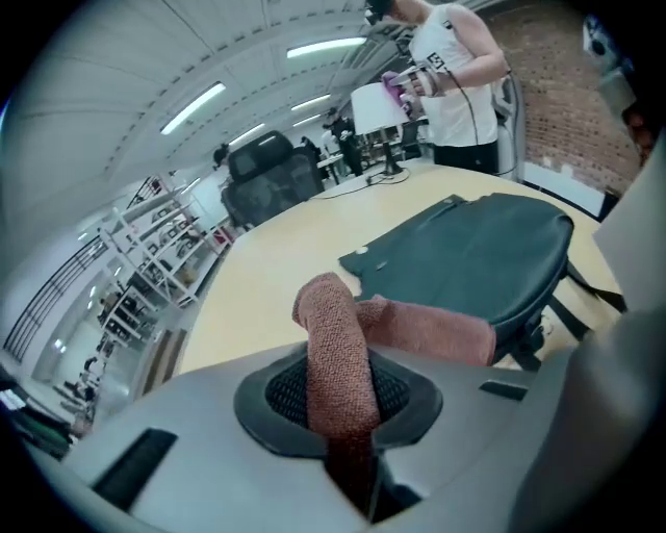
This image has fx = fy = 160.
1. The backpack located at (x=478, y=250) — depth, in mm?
171 mm
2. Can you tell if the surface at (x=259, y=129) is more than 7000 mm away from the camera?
nope
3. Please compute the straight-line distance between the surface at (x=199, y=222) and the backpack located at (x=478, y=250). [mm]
4589 mm
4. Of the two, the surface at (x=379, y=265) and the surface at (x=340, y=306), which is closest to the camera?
the surface at (x=340, y=306)
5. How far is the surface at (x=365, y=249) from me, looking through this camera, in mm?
282 mm
